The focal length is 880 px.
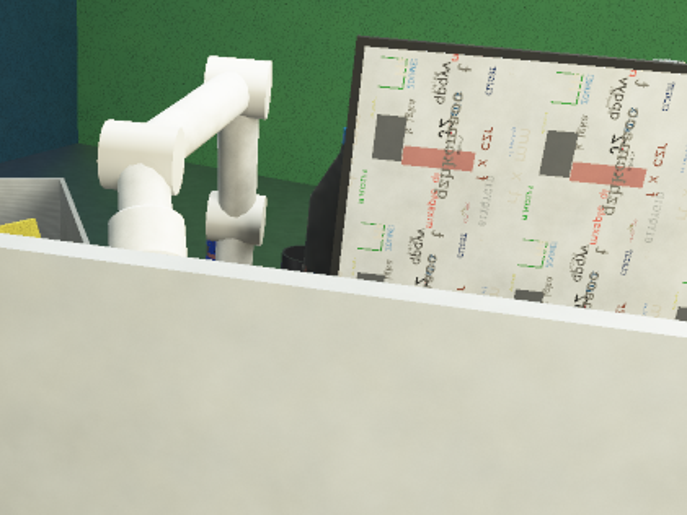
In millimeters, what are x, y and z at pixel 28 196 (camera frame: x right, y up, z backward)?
(-506, 100, -1391)

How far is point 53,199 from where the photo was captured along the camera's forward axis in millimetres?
1408

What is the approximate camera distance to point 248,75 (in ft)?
3.35

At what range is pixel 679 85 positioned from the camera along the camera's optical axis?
2.870 ft

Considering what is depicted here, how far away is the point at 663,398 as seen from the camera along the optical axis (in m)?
0.39

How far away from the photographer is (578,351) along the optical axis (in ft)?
1.28

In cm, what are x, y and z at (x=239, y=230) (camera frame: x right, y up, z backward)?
(-13.6, 3.5, -114.6)

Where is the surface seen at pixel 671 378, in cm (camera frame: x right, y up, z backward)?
(14.0, -5.3, -39.1)

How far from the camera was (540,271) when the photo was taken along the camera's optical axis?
0.93 m

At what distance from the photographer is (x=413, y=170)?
904mm

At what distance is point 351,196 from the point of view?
35.97 inches

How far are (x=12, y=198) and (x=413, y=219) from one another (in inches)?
29.90

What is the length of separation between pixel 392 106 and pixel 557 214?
0.649 feet

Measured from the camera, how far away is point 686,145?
892 mm
